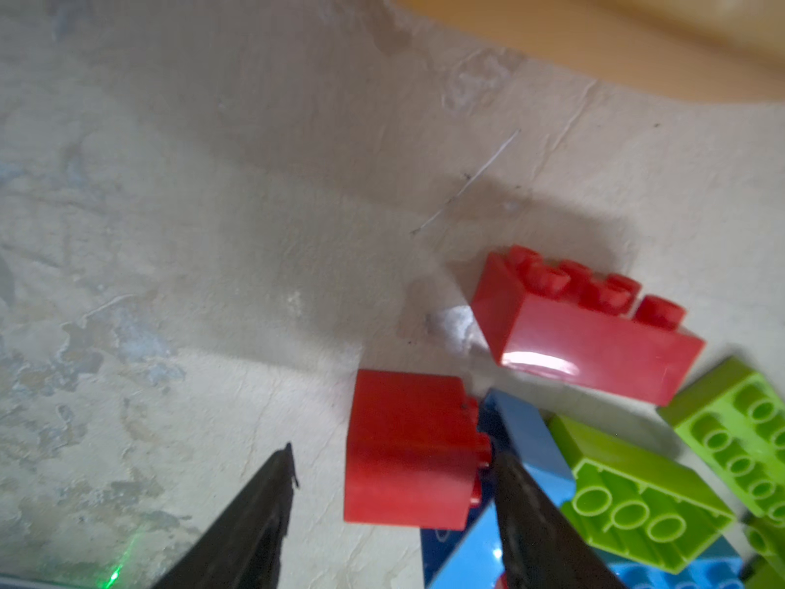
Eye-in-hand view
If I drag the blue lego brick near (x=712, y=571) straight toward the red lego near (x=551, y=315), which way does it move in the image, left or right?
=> left
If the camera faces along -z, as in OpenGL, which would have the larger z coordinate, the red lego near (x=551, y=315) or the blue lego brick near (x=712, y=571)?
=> the red lego
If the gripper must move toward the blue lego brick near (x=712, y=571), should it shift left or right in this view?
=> right
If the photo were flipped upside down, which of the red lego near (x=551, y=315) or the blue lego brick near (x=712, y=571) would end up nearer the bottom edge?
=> the red lego
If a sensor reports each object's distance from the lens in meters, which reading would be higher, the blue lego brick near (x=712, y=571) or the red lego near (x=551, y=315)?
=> the blue lego brick
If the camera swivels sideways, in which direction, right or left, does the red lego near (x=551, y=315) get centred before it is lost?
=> right
